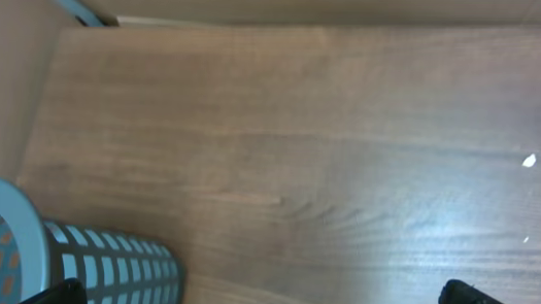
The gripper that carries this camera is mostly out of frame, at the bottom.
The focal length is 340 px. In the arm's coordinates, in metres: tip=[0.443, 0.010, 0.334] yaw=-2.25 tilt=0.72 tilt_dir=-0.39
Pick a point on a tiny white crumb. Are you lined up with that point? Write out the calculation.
Tiny white crumb: pixel (530, 160)
Going straight down, the gripper lands at: (323, 268)
Gap right in the picture ≈ 0.239 m
Gap up in the picture ≈ 0.123 m
Picture right, in the arm's axes = (cos(yaw), sin(yaw)) = (cos(-2.25), sin(-2.25)) = (-0.628, -0.778)
Picture up, in the arm's axes = (-sin(yaw), cos(yaw)) = (0.778, -0.628)
Move = gap right × picture right + gap up × picture up = 0.239 × (-0.628, -0.778) + 0.123 × (0.778, -0.628) = (-0.054, -0.263) m
Goal = tip + move = (0.443, 0.010) + (-0.054, -0.263) = (0.389, -0.253) m
Length of the move = √((-0.054)² + (-0.263)²) = 0.268 m
Lined up (within 0.02 m)? 0.268 ≥ 0.02, so no
